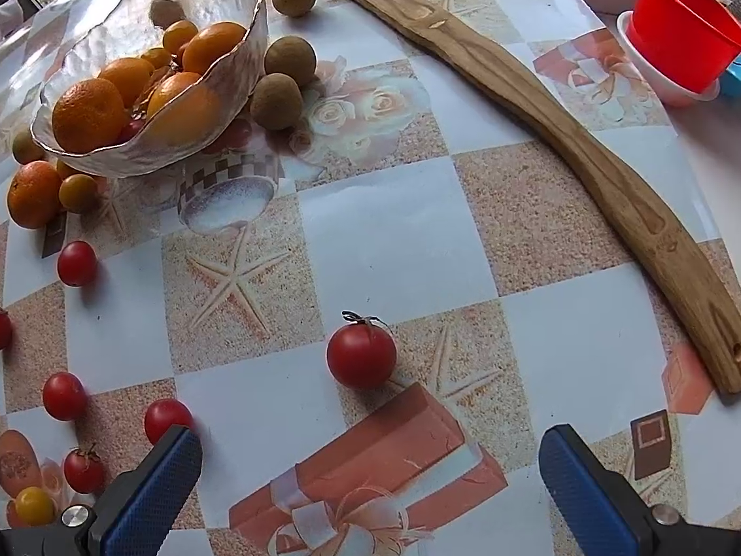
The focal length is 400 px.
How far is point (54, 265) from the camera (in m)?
0.168
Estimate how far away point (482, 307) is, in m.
0.145
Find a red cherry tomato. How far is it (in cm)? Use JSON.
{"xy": [362, 350], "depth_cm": 12.7}
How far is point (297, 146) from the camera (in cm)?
16.5
